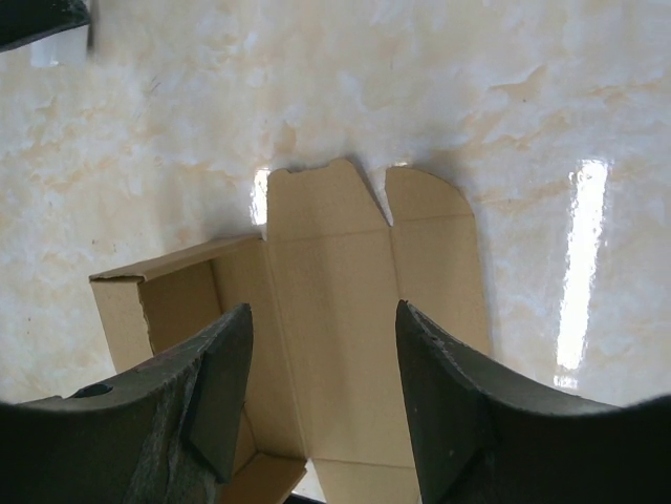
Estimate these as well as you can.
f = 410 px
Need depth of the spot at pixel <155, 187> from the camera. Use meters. 0.311 meters, roughly.
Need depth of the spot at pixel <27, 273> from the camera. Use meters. 0.386 meters, roughly.
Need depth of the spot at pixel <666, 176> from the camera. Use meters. 0.202 meters, roughly.
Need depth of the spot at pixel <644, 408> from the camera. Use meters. 0.038 meters, roughly.
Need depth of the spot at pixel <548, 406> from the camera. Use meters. 0.063 meters, roughly.
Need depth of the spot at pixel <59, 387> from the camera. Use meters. 0.409 meters, roughly.
